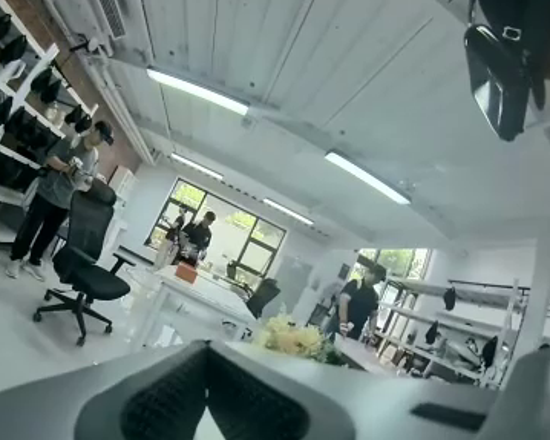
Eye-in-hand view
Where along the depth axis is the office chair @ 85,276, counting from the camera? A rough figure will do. around 1.2 m
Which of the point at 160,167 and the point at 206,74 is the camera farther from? the point at 160,167
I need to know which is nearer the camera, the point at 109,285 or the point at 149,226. the point at 109,285
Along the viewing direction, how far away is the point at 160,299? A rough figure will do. around 1.1 m
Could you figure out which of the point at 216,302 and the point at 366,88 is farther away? the point at 366,88
